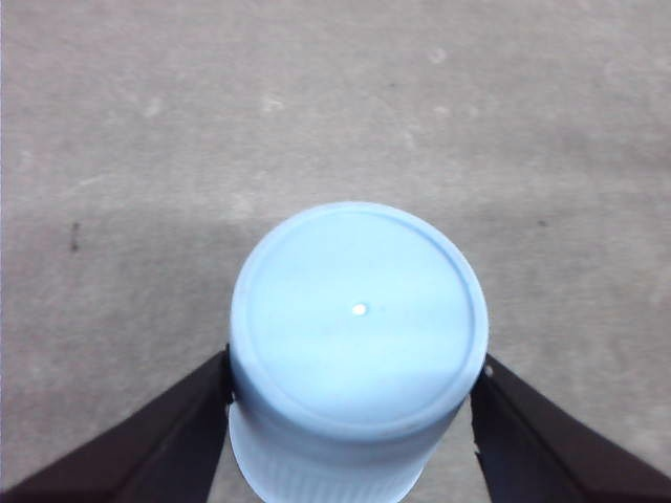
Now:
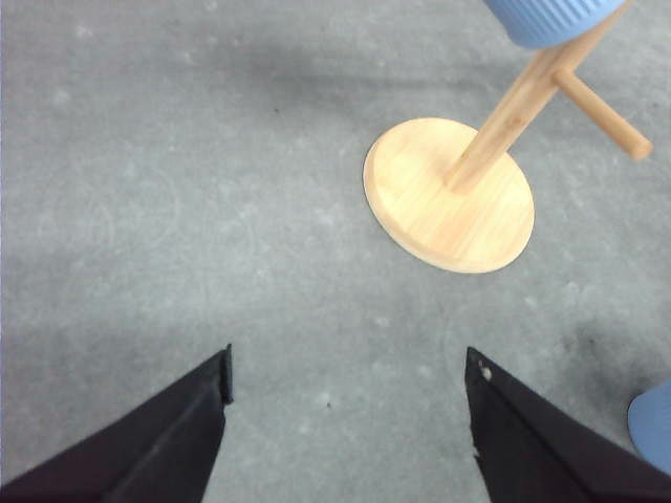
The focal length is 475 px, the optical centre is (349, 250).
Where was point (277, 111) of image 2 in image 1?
[543, 224]
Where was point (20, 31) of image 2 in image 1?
[188, 104]
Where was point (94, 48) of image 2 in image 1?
[284, 128]
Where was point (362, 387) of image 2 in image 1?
out of view
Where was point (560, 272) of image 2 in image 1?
out of view
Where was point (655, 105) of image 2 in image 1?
out of view
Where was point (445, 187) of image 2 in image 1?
out of view
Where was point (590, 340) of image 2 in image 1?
out of view
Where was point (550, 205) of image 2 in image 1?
out of view
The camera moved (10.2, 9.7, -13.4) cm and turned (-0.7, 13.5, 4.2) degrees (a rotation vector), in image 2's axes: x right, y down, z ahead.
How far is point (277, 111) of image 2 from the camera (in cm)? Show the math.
Match in image 1: (543, 224)
Lens distortion: small
Without the rotation = (543, 224) rotated by (0.7, -13.5, -4.2) degrees = (420, 211)
Shift in x = 420 - 277 = 143 px
Pixels from centre = 420 - 349 = 71 px
Depth = (focal length * move right - pixels from centre * move ahead) / shift = (475 * 10.2 - 71 * (-13.4)) / 143 = (4845 - (-951.4)) / 143 = 5796.4 / 143 = 40.5 cm
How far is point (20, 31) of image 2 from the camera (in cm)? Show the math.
Match in image 1: (188, 104)
Lens distortion: small
Without the rotation = (188, 104) rotated by (0.7, -13.5, -4.2) degrees = (36, 97)
Shift in y = 97 - 31 = 66 px
Pixels from centre = 97 - 250 = -153 px
Depth = (focal length * move down - pixels from centre * move ahead) / shift = (475 * 9.7 - (-153) * (-13.4)) / 66 = (4607.5 - 2050.2) / 66 = 2557.3 / 66 = 38.7 cm
